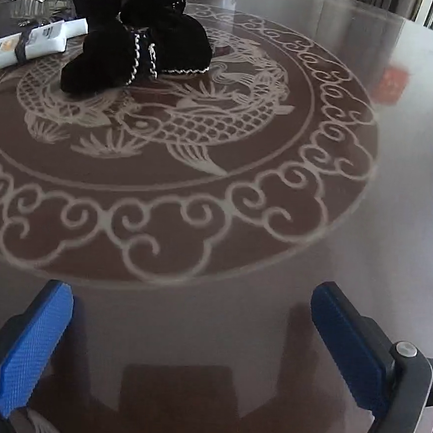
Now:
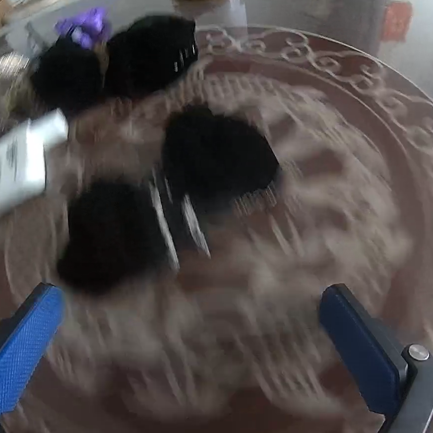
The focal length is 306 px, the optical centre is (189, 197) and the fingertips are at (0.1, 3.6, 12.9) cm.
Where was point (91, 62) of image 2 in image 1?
out of view
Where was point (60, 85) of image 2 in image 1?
[92, 4]
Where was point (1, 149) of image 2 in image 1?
[39, 29]
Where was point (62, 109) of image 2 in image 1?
[87, 20]
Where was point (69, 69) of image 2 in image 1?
out of view
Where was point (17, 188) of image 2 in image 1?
[47, 45]
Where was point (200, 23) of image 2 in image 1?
[195, 2]
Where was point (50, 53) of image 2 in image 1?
out of view
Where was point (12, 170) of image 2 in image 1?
[45, 38]
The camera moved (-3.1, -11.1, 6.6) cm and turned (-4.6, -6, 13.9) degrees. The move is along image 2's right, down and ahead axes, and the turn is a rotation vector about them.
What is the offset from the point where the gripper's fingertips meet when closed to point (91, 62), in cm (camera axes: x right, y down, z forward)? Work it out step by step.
In image 1: out of view, so can't triangulate
Depth ≈ 17.3 cm
Right of the camera ≈ -6.2 cm
Down from the camera ≈ -8.5 cm
Offset = (right, down, depth) − fingertips = (-6.2, -8.5, 17.3) − (0.1, 3.6, 12.9) = (-6.3, -12.1, 4.4) cm
If I closed now, would that point be between the fingertips? no
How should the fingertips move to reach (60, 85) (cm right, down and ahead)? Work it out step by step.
In image 1: (92, 4)
Lens distortion: too large to triangulate
Depth ≈ 17.8 cm
Right of the camera ≈ -8.4 cm
Down from the camera ≈ -7.4 cm
Offset = (right, down, depth) − fingertips = (-8.4, -7.4, 17.8) − (0.1, 3.6, 12.9) = (-8.5, -11.0, 4.9) cm
If I closed now, would that point be between the fingertips? no
